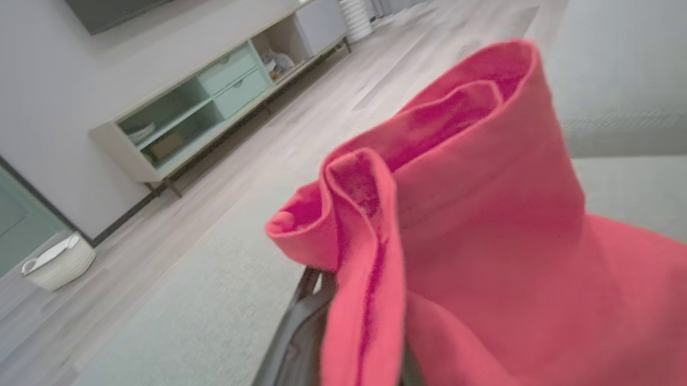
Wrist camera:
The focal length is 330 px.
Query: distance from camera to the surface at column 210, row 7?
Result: Looks like 225.5 cm.
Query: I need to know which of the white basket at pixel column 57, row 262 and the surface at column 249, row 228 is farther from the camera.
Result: The white basket at pixel column 57, row 262 is farther.
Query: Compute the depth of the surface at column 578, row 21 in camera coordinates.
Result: Approximately 56.8 cm.
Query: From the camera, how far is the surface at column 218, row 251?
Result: It's 40.8 cm away.
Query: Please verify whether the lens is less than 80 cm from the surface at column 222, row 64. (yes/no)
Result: No
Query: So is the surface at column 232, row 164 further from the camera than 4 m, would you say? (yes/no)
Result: No
